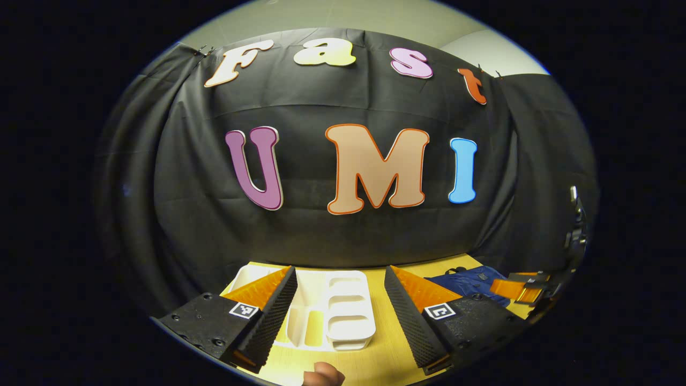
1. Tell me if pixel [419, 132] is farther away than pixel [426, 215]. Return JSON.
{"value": false}
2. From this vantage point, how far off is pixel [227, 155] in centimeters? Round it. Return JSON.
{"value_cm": 53}
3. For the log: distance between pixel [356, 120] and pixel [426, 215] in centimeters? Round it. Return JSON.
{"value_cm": 46}
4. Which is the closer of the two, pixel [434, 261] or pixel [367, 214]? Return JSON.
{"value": "pixel [367, 214]"}
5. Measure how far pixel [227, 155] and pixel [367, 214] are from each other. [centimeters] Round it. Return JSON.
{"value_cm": 58}
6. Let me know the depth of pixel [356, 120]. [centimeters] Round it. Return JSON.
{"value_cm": 51}
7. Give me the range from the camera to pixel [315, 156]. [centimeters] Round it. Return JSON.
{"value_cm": 52}
